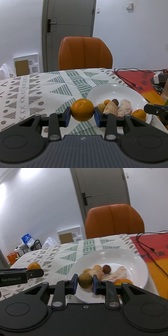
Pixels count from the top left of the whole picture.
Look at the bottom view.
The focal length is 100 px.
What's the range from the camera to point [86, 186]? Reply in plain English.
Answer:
The camera is 135.5 cm from point [86, 186].
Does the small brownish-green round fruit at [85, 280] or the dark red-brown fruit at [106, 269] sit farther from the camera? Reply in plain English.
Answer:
The dark red-brown fruit lies farther out.
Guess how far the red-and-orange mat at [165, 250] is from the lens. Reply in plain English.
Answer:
I'd estimate 28.4 cm.
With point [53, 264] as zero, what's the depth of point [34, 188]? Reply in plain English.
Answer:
Point [34, 188] sits 101.8 cm further back.
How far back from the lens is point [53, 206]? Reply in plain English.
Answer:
The camera is 157.3 cm from point [53, 206].
